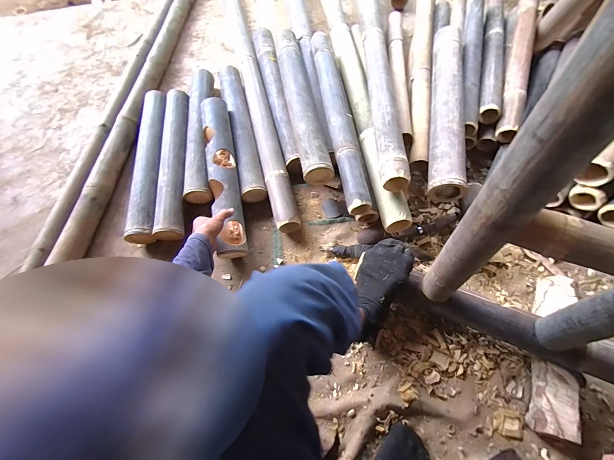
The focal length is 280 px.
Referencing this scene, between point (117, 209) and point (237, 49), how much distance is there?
78.8cm

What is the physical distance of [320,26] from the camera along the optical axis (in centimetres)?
111.4

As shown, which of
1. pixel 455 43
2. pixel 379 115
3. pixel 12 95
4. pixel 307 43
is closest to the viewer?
pixel 379 115

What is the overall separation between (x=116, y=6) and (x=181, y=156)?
1.092 meters

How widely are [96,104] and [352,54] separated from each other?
0.943 metres

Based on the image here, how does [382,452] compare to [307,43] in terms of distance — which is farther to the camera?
[307,43]

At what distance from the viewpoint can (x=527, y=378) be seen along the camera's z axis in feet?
1.986

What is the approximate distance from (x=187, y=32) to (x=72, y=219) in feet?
2.906

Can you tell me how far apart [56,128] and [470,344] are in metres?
1.427

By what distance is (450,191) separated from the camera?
66.7 centimetres

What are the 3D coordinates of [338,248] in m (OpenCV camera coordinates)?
(0.084, 0.048, 0.735)

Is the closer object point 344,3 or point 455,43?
point 455,43

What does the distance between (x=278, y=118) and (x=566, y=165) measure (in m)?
0.749

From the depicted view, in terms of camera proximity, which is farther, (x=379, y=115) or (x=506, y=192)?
(x=379, y=115)

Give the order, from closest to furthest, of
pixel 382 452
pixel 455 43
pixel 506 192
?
pixel 506 192 → pixel 382 452 → pixel 455 43

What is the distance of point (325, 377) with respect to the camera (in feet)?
2.077

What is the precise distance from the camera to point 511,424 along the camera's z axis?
22.82 inches

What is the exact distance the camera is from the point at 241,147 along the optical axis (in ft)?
2.671

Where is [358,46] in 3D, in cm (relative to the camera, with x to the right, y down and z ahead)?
(17.5, -62.8, 94.6)

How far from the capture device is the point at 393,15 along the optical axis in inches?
40.68

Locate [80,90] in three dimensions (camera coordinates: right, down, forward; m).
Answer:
(-0.839, -0.518, 1.026)

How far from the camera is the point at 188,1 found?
118.5cm

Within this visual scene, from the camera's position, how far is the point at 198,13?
3.889 feet
